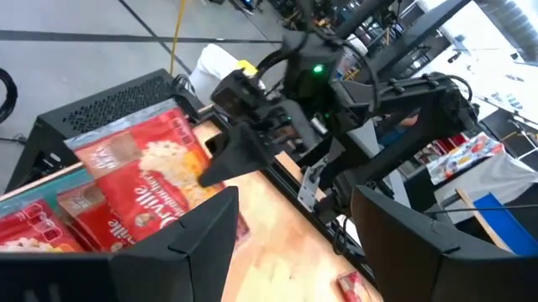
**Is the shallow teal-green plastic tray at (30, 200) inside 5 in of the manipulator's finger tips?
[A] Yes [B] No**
[B] No

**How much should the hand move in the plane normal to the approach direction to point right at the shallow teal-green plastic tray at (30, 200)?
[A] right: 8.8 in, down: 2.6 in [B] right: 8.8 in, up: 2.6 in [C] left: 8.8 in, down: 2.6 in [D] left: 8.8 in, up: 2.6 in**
[C] left: 8.8 in, down: 2.6 in

